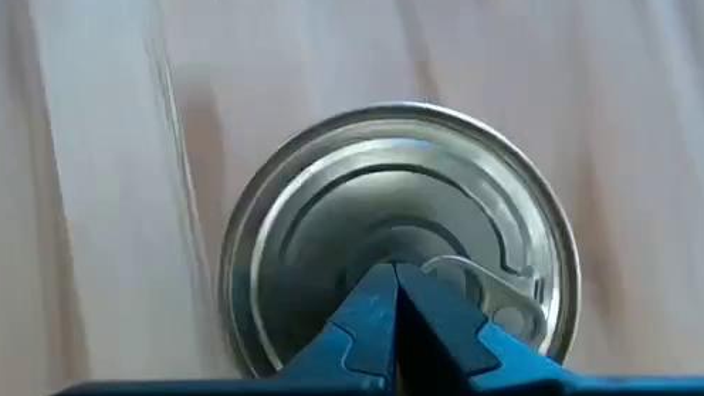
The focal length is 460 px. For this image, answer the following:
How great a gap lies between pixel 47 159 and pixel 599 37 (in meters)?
0.190

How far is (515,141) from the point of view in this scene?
153 millimetres

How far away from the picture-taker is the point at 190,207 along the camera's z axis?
0.151 meters

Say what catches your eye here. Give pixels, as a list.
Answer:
- tin [399,254]

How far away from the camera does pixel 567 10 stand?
15.7 centimetres

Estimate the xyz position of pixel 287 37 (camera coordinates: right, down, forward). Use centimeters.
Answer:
(-2.2, -5.4, 15.7)

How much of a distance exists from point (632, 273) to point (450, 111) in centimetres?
7.9

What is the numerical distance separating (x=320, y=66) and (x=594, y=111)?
9.3cm

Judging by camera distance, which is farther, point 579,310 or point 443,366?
point 579,310

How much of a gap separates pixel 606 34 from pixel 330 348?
0.489 ft

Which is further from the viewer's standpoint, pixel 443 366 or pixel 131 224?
pixel 131 224

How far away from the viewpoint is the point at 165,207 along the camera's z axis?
0.497 feet

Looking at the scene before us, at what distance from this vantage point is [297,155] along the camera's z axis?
5.80 inches

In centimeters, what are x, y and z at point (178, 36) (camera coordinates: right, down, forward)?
(-5.9, -5.5, 15.8)

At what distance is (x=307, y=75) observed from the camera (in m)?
0.156

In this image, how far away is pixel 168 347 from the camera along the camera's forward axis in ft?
0.482

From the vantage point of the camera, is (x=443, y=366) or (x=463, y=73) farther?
(x=463, y=73)

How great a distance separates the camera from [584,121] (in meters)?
0.153
